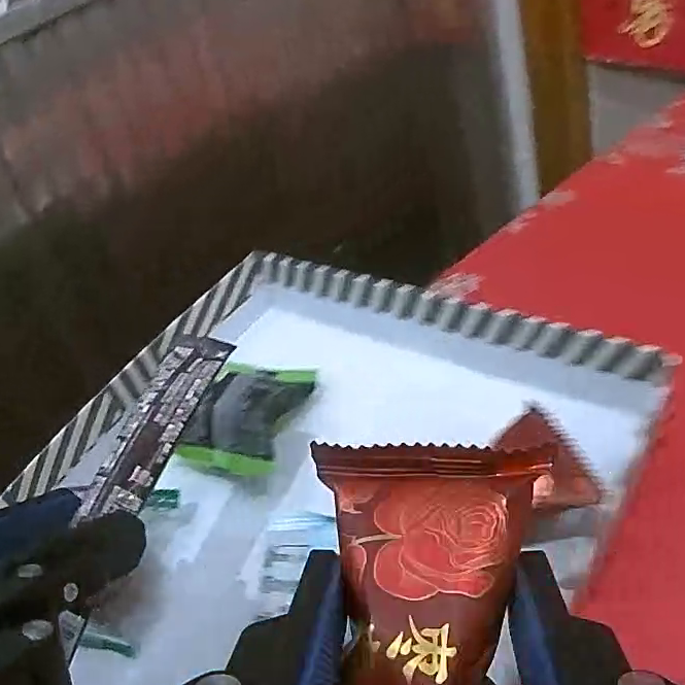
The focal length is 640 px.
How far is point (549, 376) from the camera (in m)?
0.264
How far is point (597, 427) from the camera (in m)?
0.252
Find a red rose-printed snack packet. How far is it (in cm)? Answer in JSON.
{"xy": [432, 521], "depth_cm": 11.4}
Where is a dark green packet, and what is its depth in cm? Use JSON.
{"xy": [248, 405], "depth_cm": 25.7}
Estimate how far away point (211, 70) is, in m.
0.402
